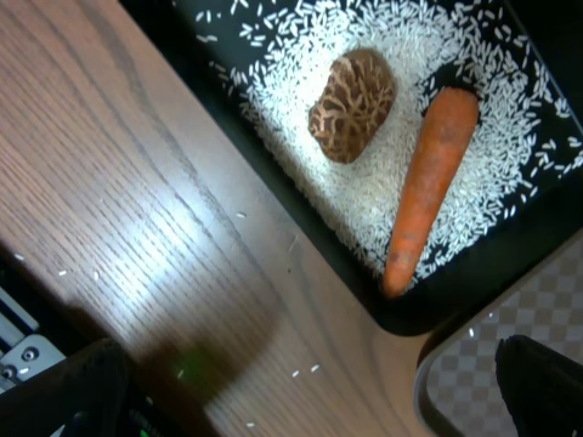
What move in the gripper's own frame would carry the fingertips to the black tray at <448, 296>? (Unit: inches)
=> Go 3.6 in right, 3.5 in down and 5.6 in forward.
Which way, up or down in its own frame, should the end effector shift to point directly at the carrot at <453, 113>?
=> In the gripper's own frame, the vertical direction toward the carrot at <453, 113> is up.
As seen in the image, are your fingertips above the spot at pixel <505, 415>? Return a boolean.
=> True.
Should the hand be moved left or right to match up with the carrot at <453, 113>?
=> From what I can see, right.
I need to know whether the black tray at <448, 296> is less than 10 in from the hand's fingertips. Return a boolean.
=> true
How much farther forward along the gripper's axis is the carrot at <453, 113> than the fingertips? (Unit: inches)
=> It's 6.0 in.
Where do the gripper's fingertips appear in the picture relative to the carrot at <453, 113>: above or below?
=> In the picture, the gripper's fingertips are below the carrot at <453, 113>.
